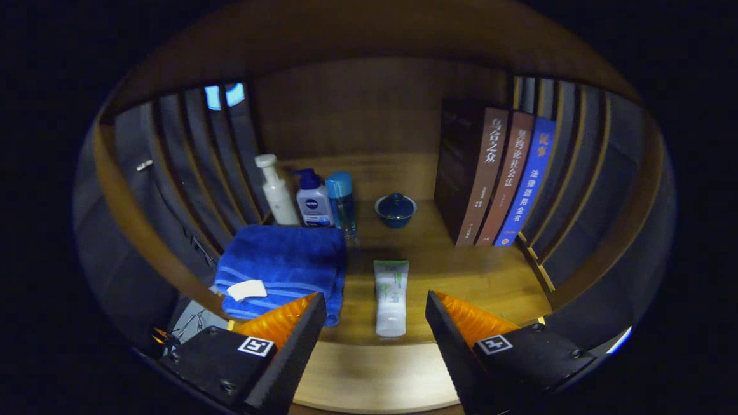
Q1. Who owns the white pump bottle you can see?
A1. I can't tell from the photo who owns the pump bottle.

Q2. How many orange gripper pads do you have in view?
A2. There are two orange pads in view.

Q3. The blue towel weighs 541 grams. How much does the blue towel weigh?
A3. 541 grams

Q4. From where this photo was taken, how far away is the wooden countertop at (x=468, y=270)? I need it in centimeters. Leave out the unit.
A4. 29.4

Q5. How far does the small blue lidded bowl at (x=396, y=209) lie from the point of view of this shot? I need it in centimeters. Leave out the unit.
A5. 37.3

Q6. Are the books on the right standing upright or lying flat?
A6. The books are standing upright.

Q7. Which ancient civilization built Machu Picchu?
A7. The Inca

